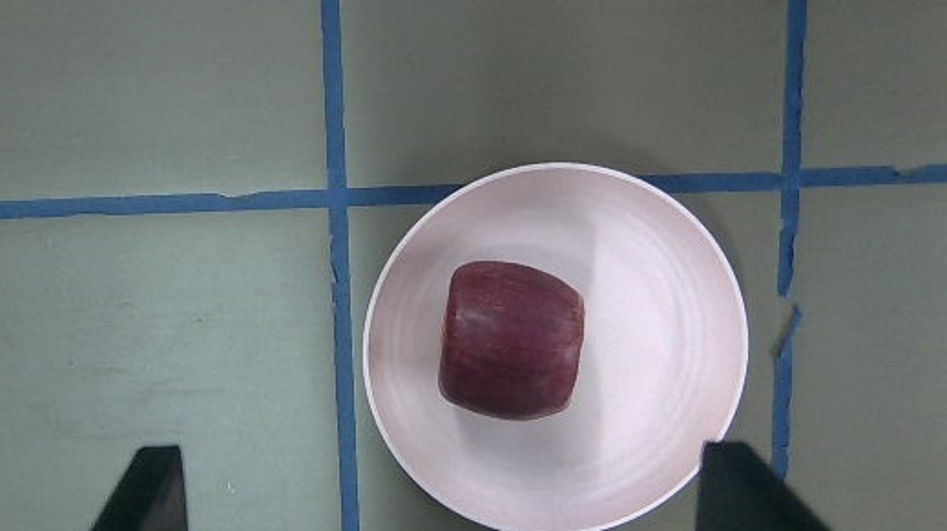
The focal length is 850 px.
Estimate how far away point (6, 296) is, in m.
0.469
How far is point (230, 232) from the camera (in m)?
0.462
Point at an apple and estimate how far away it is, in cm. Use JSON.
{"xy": [509, 342], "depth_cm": 38.4}
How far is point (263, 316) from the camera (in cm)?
46.9
